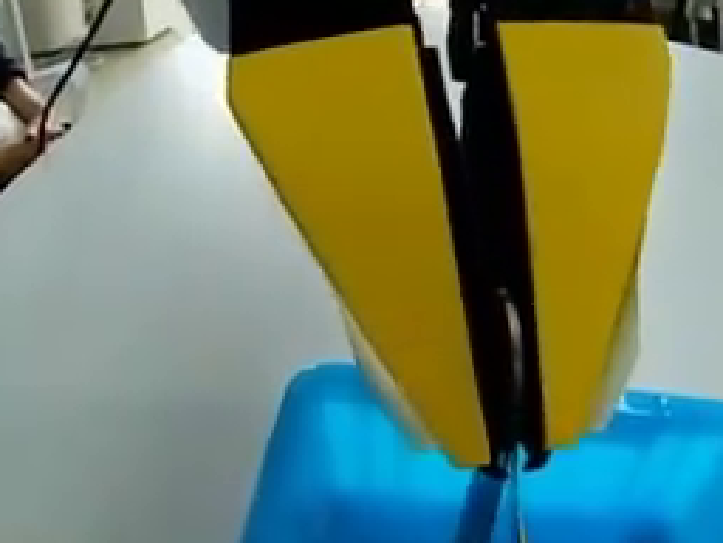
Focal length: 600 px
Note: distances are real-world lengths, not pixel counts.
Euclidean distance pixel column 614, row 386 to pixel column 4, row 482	0.209 m
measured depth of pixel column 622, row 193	0.058 m
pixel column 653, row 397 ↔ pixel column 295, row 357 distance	0.132 m
